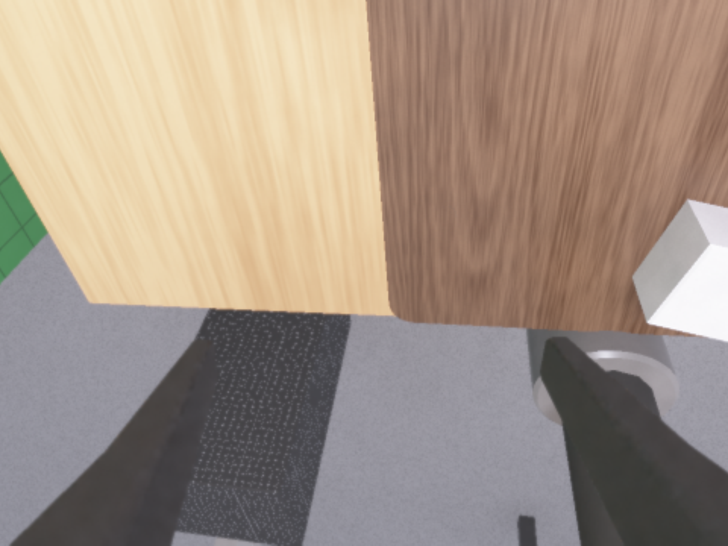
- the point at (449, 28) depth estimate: 251 mm.
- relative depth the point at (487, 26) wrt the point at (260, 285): -132 mm.
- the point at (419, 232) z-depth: 330 mm.
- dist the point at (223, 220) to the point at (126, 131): 77 mm.
